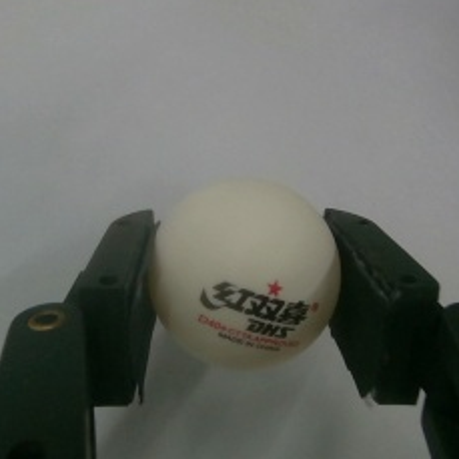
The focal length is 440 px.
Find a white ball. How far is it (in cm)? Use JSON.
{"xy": [245, 273], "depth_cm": 6.7}
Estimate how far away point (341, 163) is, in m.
0.170
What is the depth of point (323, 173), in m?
0.166
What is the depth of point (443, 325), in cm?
6.1
